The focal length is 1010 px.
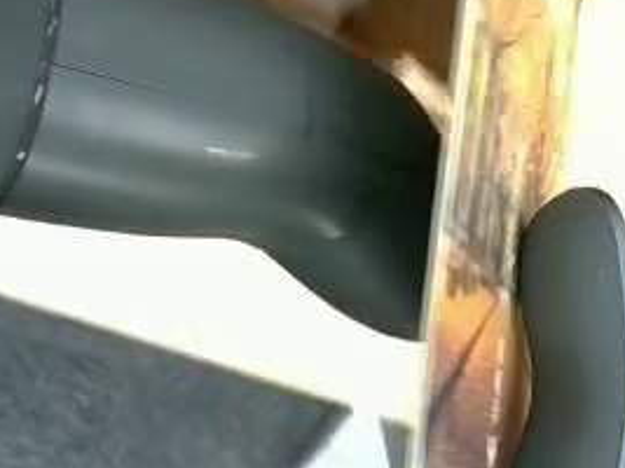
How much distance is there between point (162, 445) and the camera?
4.386ft

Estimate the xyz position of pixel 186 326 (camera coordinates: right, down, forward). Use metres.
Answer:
(-0.038, 0.030, 0.330)

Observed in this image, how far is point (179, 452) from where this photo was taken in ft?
4.443

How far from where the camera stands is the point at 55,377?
48.30 inches

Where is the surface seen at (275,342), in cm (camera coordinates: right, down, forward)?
(-1.1, 3.7, 34.9)

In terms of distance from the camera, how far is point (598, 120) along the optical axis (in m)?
0.352

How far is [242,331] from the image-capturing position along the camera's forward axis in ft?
1.116

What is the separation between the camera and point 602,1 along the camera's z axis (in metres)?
0.323

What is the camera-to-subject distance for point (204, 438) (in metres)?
1.354

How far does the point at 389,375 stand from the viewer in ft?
1.245

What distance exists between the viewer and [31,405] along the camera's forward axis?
4.059 feet
